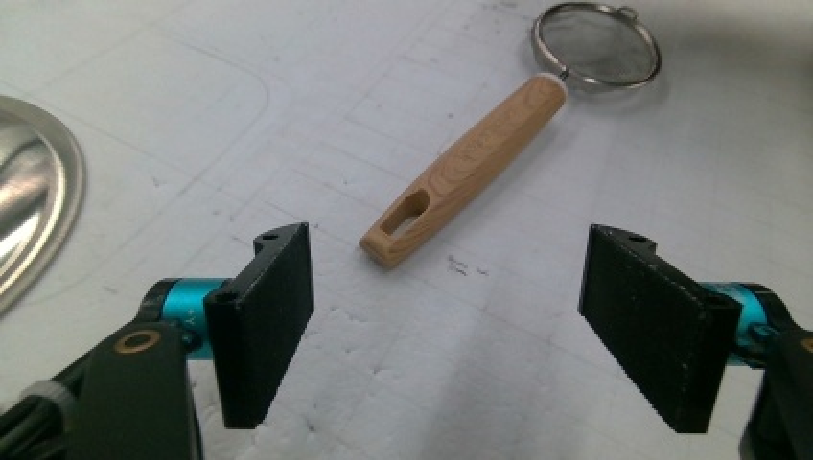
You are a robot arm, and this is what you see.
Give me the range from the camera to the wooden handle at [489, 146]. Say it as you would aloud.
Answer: Seven inches
